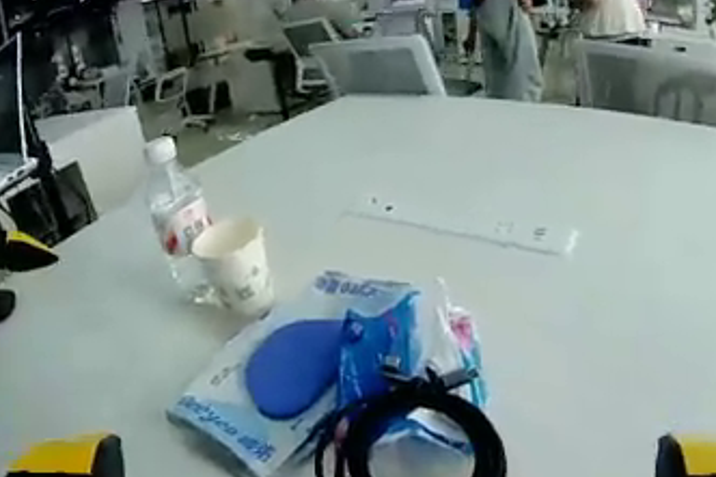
Operator: Give the 3D coordinates of the bottle relative to the camera origin, in m, with the axis convention x right, y down, z forward.
Robot: (-0.198, -0.026, 0.422)
Operator: Find the paper cup in the camera frame (x right, y down, z forward) and report its coordinates in m.
Robot: (-0.136, 0.036, 0.410)
